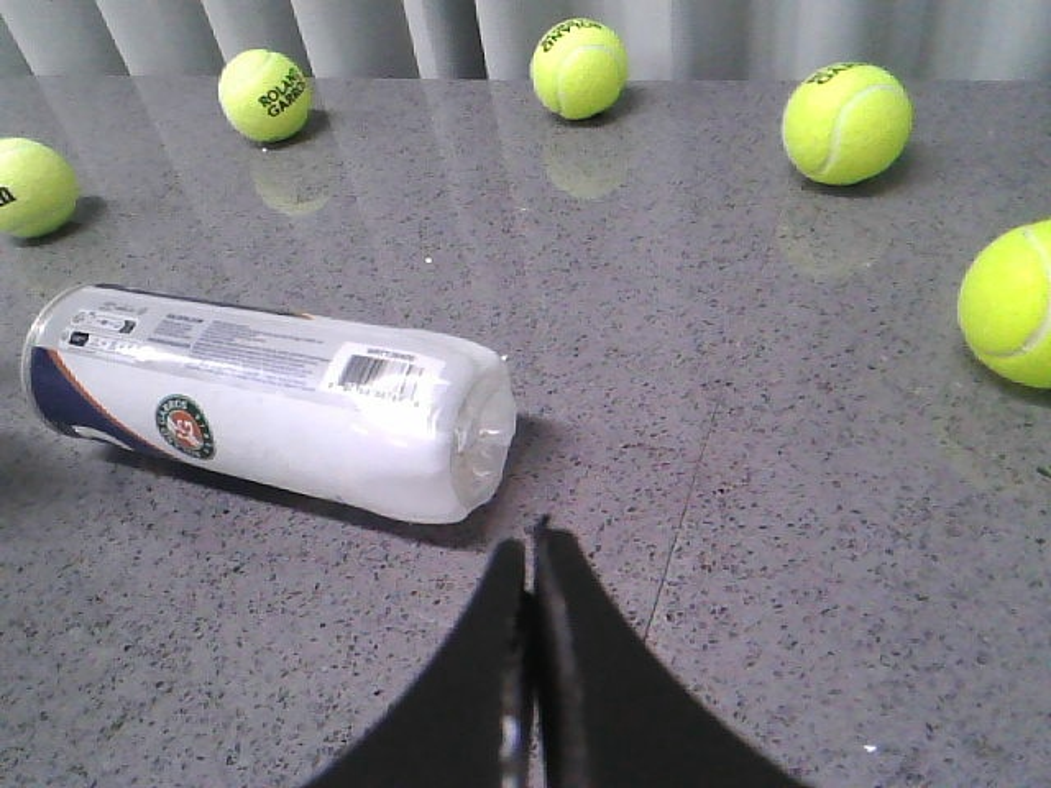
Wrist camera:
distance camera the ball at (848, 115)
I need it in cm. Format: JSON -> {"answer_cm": 41.7}
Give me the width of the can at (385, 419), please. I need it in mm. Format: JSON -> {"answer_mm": 66}
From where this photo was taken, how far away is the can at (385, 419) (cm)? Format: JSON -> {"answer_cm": 28.0}
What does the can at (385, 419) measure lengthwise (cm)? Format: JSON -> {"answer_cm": 20.5}
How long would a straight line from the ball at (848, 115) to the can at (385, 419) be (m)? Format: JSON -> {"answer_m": 0.294}
